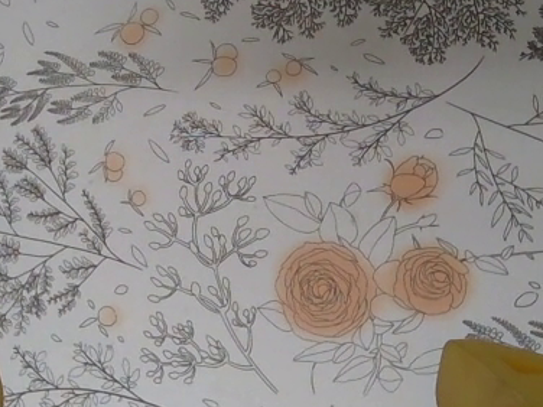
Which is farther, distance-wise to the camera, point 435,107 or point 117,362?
point 117,362

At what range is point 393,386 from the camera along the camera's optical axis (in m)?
0.23

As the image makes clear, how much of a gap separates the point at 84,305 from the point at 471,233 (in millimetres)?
168

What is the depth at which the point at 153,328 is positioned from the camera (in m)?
0.25

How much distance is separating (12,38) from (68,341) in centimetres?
14.9

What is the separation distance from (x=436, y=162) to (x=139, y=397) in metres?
0.16

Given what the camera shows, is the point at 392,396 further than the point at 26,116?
No

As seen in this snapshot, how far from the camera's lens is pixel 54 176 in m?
0.26

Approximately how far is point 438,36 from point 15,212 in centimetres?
20.5

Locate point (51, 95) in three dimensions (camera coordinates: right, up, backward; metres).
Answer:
(-0.105, 0.051, -0.258)

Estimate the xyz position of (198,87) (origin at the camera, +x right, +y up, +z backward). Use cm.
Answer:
(-3.2, 5.2, -24.6)

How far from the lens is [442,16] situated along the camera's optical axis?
230 millimetres

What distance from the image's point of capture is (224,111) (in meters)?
0.24

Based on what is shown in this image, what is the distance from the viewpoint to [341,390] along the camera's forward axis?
0.24 metres

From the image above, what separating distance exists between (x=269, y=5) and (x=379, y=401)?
170 millimetres

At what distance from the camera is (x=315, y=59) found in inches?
9.36

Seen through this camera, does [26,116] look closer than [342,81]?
No

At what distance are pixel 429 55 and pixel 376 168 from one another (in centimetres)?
5.0

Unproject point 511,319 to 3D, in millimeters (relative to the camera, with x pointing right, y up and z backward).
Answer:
(90, -43, -226)

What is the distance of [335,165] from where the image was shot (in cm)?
23.6

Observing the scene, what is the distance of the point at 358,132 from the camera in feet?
0.77
